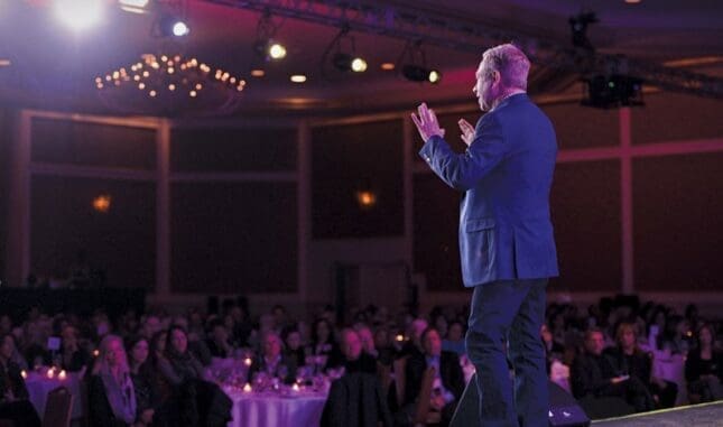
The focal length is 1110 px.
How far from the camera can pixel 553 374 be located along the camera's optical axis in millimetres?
8969

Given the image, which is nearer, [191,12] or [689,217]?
[191,12]

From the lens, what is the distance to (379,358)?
9242mm

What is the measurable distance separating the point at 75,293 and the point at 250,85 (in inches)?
198

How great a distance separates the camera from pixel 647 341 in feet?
37.8

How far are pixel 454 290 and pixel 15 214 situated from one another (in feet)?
23.3

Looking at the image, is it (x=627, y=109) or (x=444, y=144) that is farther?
(x=627, y=109)

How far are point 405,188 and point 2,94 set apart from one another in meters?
6.62

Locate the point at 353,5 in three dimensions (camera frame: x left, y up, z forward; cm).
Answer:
(7, 190, 1015)

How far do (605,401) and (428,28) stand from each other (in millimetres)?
6912

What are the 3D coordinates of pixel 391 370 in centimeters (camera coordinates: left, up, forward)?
(-24, -124, 881)

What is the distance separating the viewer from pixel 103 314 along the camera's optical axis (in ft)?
42.8

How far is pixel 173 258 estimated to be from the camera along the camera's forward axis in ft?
63.9

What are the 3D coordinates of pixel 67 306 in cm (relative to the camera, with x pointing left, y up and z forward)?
(381, -121, 1446)

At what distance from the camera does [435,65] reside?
1623cm

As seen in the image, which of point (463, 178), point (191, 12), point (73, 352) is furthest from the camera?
point (191, 12)

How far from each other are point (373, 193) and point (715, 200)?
228 inches

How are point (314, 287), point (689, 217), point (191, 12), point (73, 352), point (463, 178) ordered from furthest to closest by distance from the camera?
point (314, 287)
point (689, 217)
point (191, 12)
point (73, 352)
point (463, 178)

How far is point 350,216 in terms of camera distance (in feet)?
62.9

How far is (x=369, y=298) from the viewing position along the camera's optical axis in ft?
62.4

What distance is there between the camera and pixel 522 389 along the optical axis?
3.12 metres

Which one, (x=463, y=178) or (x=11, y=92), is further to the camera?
(x=11, y=92)

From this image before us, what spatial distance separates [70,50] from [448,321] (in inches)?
253
